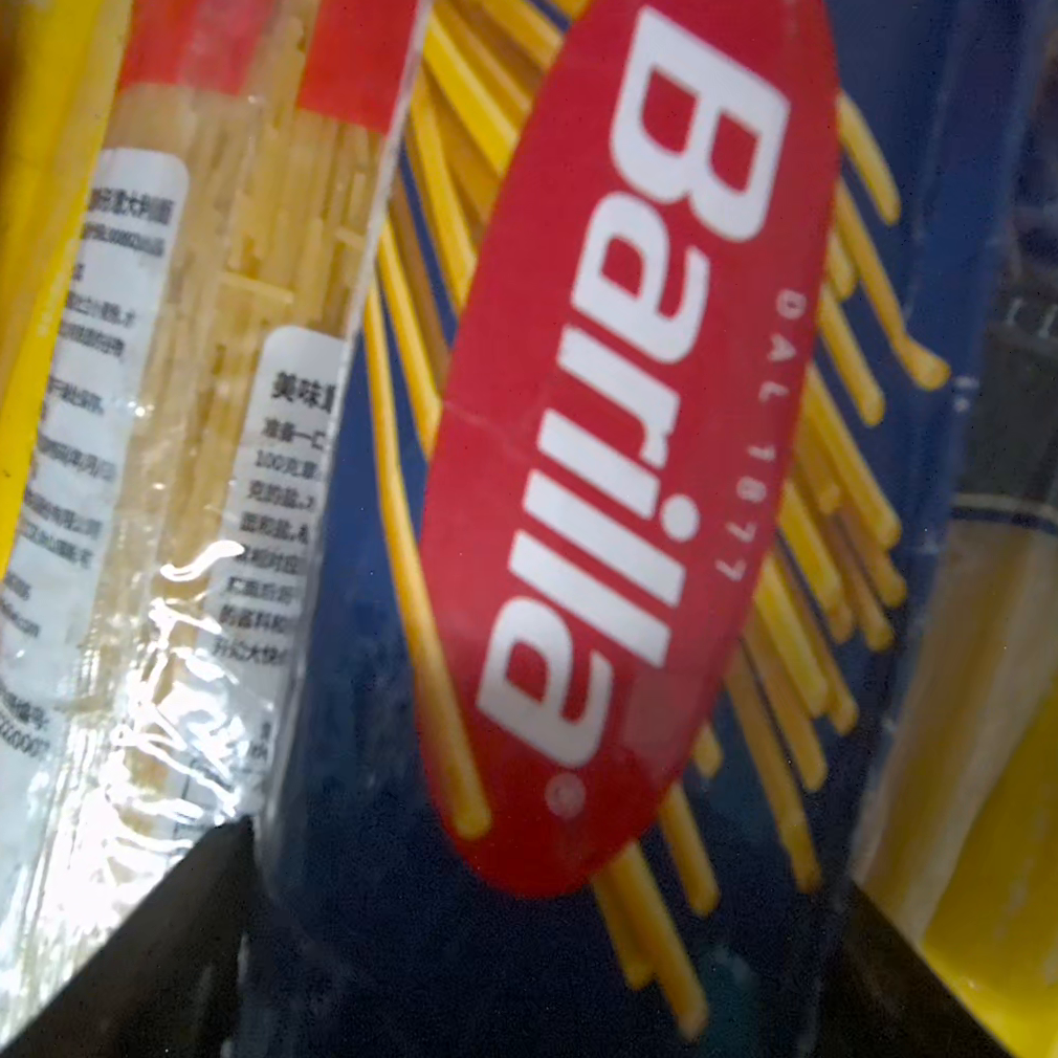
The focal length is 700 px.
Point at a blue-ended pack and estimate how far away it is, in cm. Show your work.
Position in the image: (664, 376)
Edge pixels: (351, 369), (949, 489)
Size in pixels = sqrt((949 - 351)^2 + (489 - 369)^2) = 610 px
Real size ≈ 6.0 cm
Depth = focal length * real size / size in pixels = 700 * 6.0 / 610 = 6.9 cm
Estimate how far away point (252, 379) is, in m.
0.10
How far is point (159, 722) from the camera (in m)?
0.11
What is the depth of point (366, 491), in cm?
6.9
